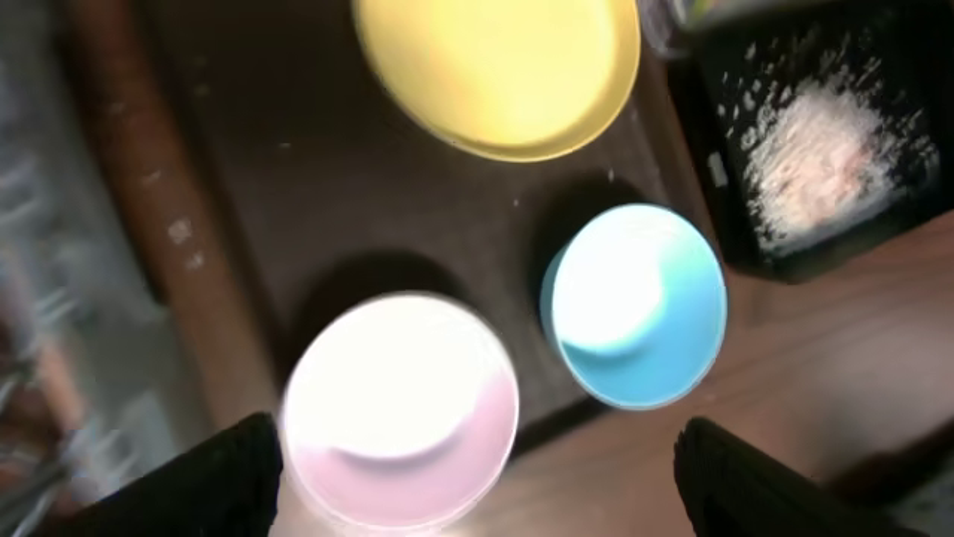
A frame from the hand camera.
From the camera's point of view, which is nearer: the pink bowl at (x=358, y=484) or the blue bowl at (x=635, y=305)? That's the pink bowl.
